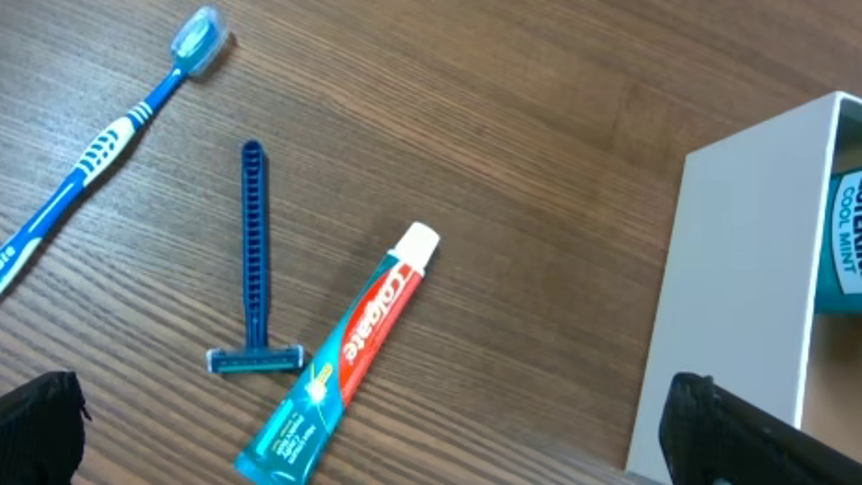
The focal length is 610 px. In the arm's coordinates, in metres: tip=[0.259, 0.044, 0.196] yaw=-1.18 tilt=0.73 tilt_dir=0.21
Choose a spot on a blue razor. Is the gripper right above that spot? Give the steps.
Blue razor: at (261, 357)
Where the gripper would land: (304, 367)
Gap right in the picture ≈ -0.020 m
Gap up in the picture ≈ 0.004 m
Picture right, in the arm's axes = (cos(yaw), sin(yaw)) = (cos(-1.18), sin(-1.18)) = (0.381, -0.925)
Picture up, in the arm's axes = (-sin(yaw), cos(yaw)) = (0.925, 0.381)
Move = gap right * picture right + gap up * picture up = -0.020 * (0.381, -0.925) + 0.004 * (0.925, 0.381) = (-0.004, 0.020) m
Target = tip + move = (0.259, 0.044) + (-0.004, 0.020) = (0.255, 0.064) m
Length of the move = sqrt((-0.004)^2 + 0.020^2) = 0.02040 m
Lined up (within 0.02 m)? 0.02040 >= 0.02, so no
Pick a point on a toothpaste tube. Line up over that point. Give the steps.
Toothpaste tube: at (283, 454)
Where the gripper would land: (304, 367)
Gap right in the picture ≈ -0.008 m
Gap up in the picture ≈ -0.039 m
Picture right, in the arm's axes = (cos(yaw), sin(yaw)) = (cos(-1.18), sin(-1.18)) = (0.381, -0.925)
Picture up, in the arm's axes = (-sin(yaw), cos(yaw)) = (0.925, 0.381)
Move = gap right * picture right + gap up * picture up = -0.008 * (0.381, -0.925) + (-0.039) * (0.925, 0.381) = (-0.039, -0.007) m
Target = tip + move = (0.259, 0.044) + (-0.039, -0.007) = (0.220, 0.037) m
Length of the move = sqrt((-0.039)^2 + (-0.007)^2) = 0.040 m
Lined up to begin with (within 0.02 m)? 0.040 >= 0.02, so no
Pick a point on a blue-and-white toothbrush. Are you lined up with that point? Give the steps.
Blue-and-white toothbrush: at (199, 39)
Where the gripper would land: (304, 367)
Gap right in the picture ≈ -0.059 m
Gap up in the picture ≈ 0.158 m
Picture right, in the arm's axes = (cos(yaw), sin(yaw)) = (cos(-1.18), sin(-1.18)) = (0.381, -0.925)
Picture up, in the arm's axes = (-sin(yaw), cos(yaw)) = (0.925, 0.381)
Move = gap right * picture right + gap up * picture up = -0.059 * (0.381, -0.925) + 0.158 * (0.925, 0.381) = (0.124, 0.115) m
Target = tip + move = (0.259, 0.044) + (0.124, 0.115) = (0.383, 0.159) m
Length of the move = sqrt(0.124^2 + 0.115^2) = 0.169 m
Lined up (within 0.02 m)? 0.169 >= 0.02, so no
